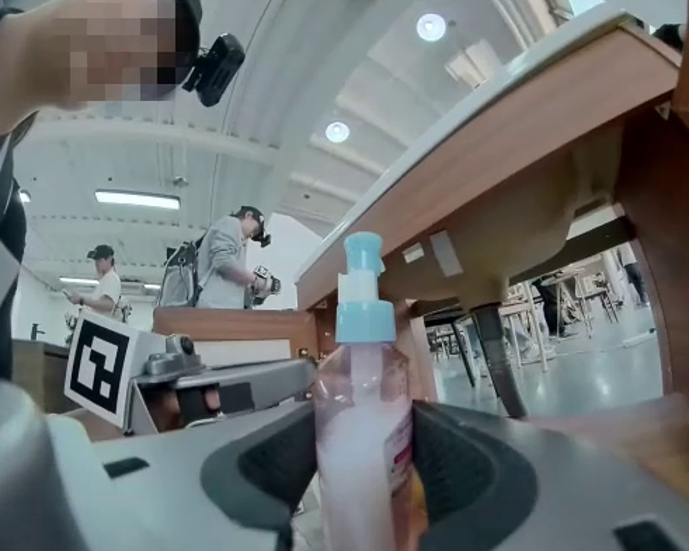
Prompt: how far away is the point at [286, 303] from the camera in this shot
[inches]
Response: 140.0 in

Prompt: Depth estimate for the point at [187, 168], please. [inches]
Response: 86.4 in

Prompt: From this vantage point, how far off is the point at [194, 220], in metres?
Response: 3.070 m

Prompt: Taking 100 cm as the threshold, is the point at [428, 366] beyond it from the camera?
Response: nope

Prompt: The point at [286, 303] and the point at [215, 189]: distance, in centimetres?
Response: 204.5 cm

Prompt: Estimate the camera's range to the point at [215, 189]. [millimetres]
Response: 2620 mm

